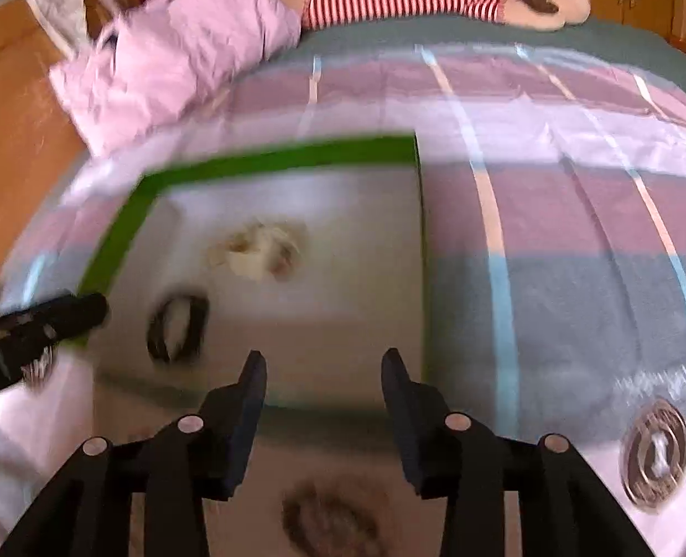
(1) Which one's nearer, point [356, 512] or point [540, 266]? Format: JSON
Solution: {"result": "point [356, 512]"}
(2) What depth would a depth sensor at the camera report for point [494, 380]? Give it in metres. Format: JSON
Solution: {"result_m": 0.203}
(3) I'm trying to figure out if point [66, 222] or point [307, 453] is closer to the camera. Which? Format: JSON
Solution: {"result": "point [307, 453]"}
(4) Depth reading at point [578, 372]? Give it in metres. Format: JSON
Solution: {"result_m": 0.191}
(5) Point [145, 370] is how far from the camera? Give it in metres. Format: JSON
Solution: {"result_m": 0.255}
